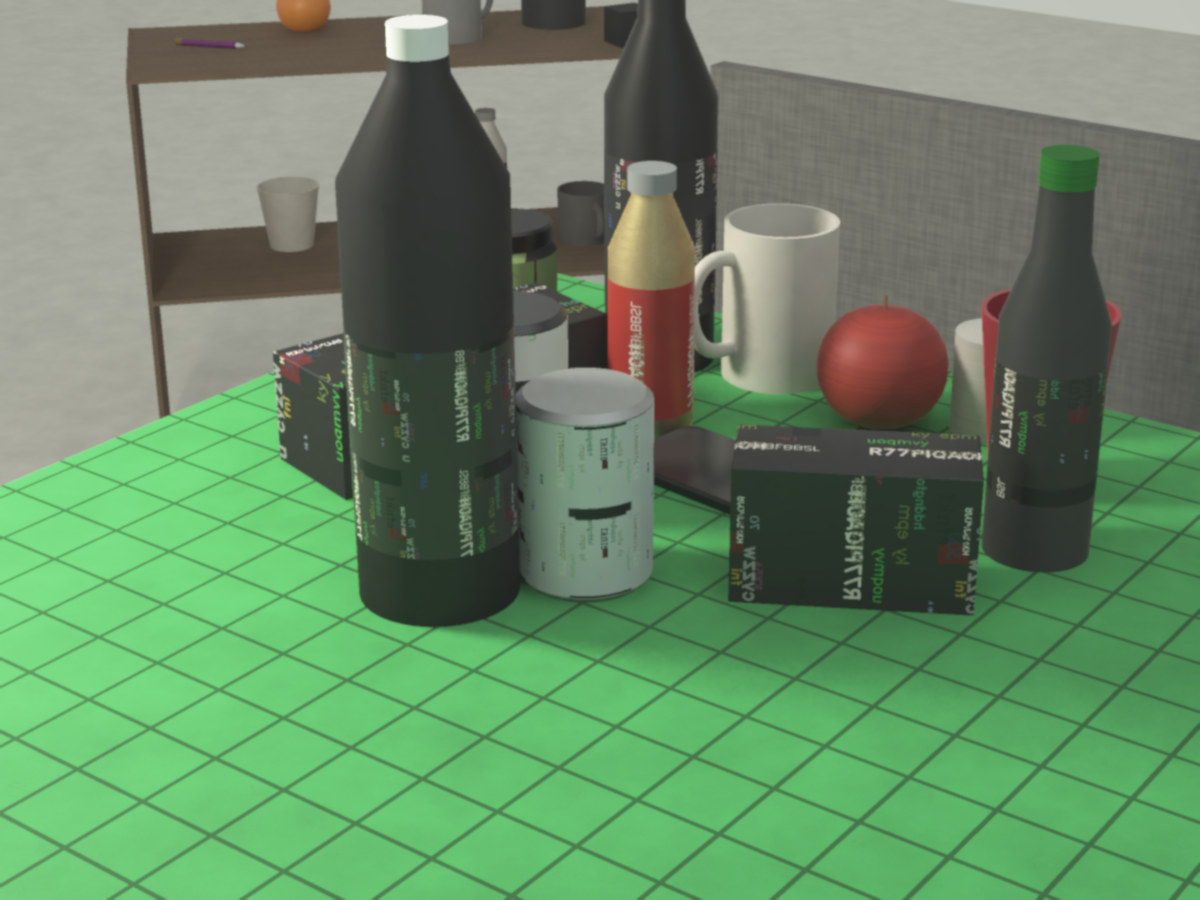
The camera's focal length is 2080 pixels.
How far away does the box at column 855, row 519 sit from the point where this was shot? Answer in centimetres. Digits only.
109.2
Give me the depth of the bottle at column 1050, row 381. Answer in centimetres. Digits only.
110.5
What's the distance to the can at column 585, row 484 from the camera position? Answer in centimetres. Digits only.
108.9
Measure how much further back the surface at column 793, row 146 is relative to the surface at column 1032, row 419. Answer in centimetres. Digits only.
65.2
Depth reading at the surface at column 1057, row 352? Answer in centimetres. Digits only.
109.8
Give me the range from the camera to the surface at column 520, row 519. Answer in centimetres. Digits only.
112.5
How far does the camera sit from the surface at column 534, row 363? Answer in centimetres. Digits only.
117.2
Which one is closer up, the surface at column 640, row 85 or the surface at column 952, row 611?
surface at column 952, row 611
